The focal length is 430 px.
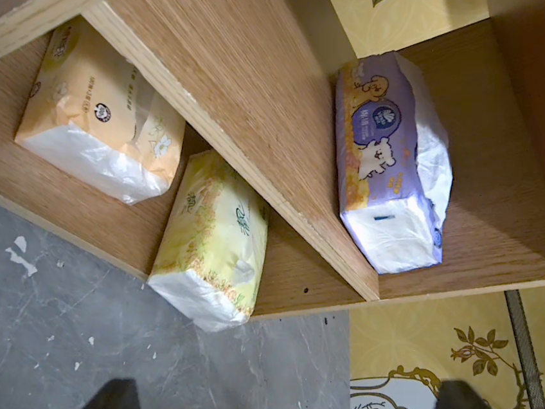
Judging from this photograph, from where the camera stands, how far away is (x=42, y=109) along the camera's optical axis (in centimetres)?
25.7

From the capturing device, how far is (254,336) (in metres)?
0.507

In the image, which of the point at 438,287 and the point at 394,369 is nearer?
the point at 438,287

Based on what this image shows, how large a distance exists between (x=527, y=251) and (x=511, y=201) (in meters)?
0.040

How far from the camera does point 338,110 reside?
0.341 m

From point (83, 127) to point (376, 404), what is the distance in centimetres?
69.4

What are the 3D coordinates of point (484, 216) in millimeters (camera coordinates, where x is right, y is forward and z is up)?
(172, 348, -7)

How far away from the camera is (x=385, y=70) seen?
0.332 meters

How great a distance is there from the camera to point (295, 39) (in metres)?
0.304

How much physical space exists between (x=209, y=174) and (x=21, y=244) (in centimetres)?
14.8

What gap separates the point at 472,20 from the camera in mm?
627

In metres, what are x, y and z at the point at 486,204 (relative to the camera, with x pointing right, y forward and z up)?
(0.176, 0.351, 0.001)

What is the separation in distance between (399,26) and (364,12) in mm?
60

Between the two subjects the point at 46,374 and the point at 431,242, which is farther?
the point at 431,242

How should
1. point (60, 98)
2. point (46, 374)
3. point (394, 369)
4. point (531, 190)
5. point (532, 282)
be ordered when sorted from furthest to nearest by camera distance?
point (394, 369), point (531, 190), point (532, 282), point (46, 374), point (60, 98)

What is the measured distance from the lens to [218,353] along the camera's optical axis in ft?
1.452

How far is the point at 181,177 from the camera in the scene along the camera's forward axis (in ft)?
1.330

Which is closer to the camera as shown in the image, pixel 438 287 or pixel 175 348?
pixel 438 287

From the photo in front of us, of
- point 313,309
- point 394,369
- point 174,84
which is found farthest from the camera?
point 394,369

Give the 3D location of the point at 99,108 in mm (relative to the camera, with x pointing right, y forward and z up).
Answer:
(-106, 261, 56)

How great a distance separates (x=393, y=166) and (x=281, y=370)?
1.116ft

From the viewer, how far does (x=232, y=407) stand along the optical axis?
1.472 ft

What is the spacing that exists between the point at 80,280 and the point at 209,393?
6.80 inches
